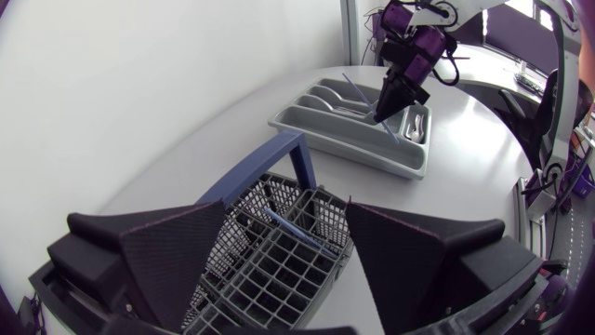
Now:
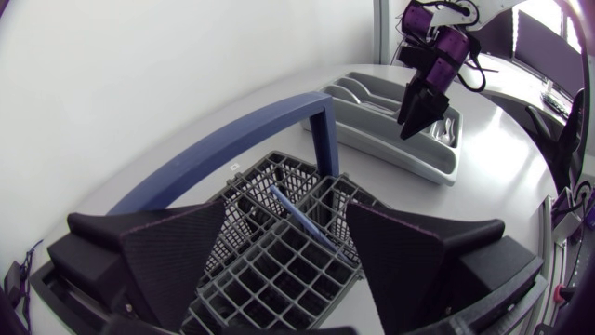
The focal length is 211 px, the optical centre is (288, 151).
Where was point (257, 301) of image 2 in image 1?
[265, 293]
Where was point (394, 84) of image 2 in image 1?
[365, 87]
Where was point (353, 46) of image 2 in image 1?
[324, 48]
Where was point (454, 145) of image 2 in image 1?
[423, 141]
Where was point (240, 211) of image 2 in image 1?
[238, 224]
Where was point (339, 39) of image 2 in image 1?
[310, 43]
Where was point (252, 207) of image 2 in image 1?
[248, 220]
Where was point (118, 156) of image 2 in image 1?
[111, 181]
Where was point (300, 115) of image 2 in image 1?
[281, 154]
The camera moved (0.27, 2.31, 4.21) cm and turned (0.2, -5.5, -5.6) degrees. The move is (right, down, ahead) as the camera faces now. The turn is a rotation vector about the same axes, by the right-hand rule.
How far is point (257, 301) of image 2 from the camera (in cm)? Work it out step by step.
Match in image 1: (265, 293)
Lens distortion: too large to triangulate
Depth by eye: about 11.3 cm
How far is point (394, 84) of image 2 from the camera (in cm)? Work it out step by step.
Match in image 1: (365, 87)
Lens distortion: too large to triangulate
Depth by eye: about 50.7 cm
